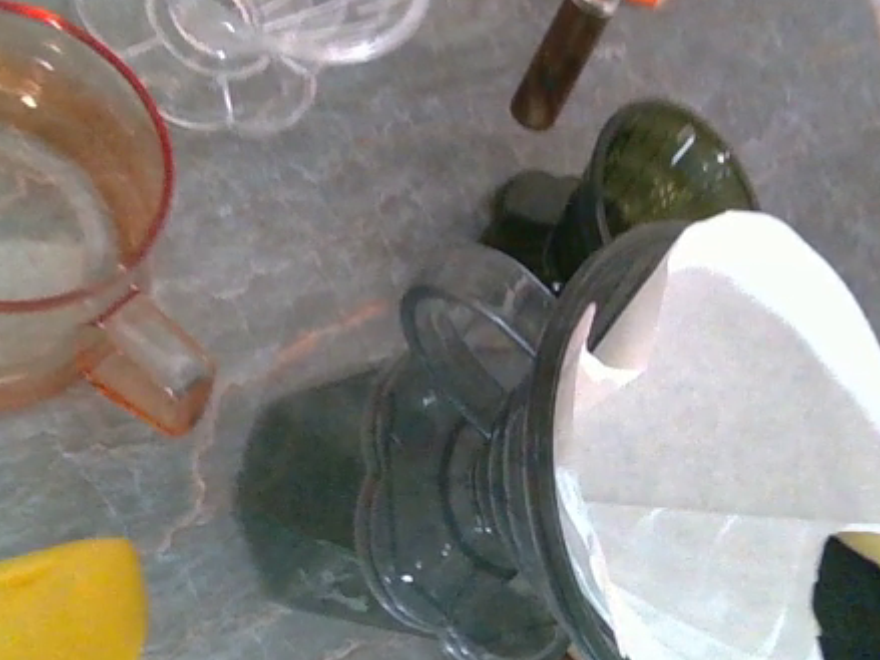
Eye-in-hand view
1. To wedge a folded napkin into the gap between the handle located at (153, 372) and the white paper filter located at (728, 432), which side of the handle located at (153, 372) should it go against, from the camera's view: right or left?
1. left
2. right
2
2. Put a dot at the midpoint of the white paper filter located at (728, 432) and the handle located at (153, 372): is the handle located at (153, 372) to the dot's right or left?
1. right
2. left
2
